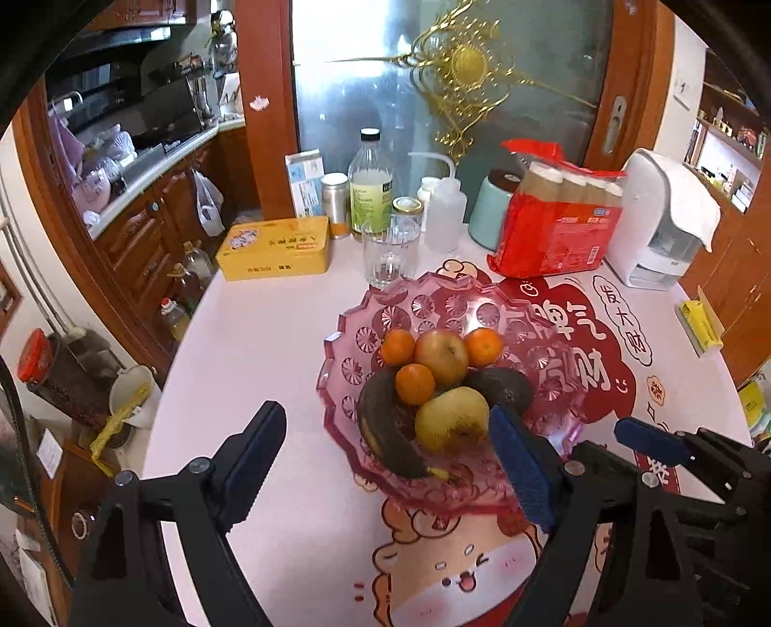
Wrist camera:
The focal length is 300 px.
**Question:** Set the gripper width for the small orange at (416, 384): how wide is it?
**Answer:** Approximately 3.7 centimeters

**Question:** What's the distance to the small orange at (416, 384) from the camera position?
**Answer:** Approximately 27.3 centimeters

